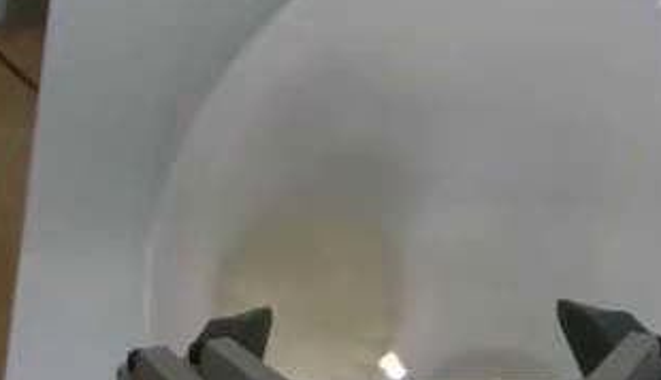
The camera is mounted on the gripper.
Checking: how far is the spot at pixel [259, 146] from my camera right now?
29.4 centimeters

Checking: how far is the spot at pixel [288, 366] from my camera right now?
31.1 centimeters

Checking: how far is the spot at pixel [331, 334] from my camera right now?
31.1 centimeters

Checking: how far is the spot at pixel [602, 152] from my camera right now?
30.8 centimeters

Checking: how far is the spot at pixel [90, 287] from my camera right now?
30.9 centimeters

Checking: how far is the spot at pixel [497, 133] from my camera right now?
30.5 centimeters

